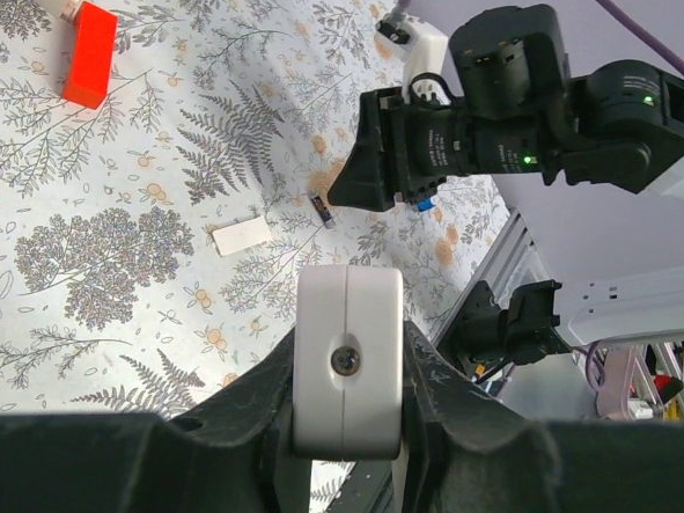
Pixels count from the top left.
In the actual world, point (x=337, y=407) is how far from point (x=36, y=423)? Use centimetres. Leave out the unit. Answer: 6.2
Estimate the camera's range to point (x=372, y=381). Use centimetres. Leave out the unit. Answer: 9.0
the depth at point (x=367, y=323)? Use centimetres. Leave out the unit. Answer: 9.1
